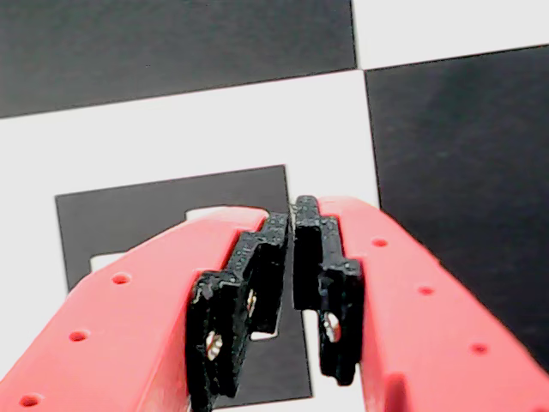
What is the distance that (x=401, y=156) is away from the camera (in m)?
0.07

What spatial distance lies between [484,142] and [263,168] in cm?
2.8

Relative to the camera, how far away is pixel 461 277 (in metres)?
0.07

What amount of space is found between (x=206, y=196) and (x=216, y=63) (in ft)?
0.06

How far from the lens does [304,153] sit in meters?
0.07

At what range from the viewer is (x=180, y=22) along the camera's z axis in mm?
71

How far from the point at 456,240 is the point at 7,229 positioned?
5.9cm

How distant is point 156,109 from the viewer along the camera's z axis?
0.232 ft

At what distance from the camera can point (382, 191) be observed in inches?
2.76

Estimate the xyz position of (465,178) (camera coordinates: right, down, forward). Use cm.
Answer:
(2.1, -0.3, 6.9)

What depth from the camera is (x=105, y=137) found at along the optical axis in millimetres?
71

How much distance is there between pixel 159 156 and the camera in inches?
2.79

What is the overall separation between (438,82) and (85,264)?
2.01 inches

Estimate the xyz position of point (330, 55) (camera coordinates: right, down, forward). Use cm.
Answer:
(0.5, -1.8, 7.0)

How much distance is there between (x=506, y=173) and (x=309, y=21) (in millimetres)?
31

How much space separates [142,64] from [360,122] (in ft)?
0.09

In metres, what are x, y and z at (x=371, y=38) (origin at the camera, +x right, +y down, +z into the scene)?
(0.010, -0.020, 0.069)

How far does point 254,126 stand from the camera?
7.0 centimetres
